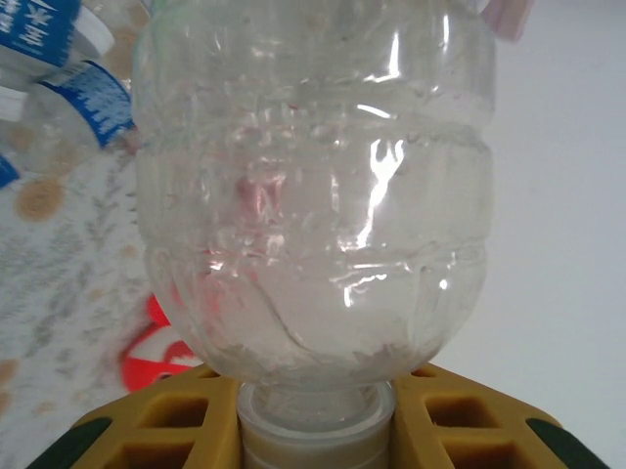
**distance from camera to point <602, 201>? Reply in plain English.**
22.7 in from the camera.

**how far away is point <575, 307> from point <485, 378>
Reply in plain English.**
About 6.6 in.

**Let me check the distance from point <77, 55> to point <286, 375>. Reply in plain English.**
My estimate is 12.1 in.

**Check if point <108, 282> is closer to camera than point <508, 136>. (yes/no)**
Yes

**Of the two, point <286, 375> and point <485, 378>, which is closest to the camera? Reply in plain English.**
Pretty sure it's point <286, 375>.

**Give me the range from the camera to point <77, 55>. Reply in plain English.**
10.9 in, roughly.

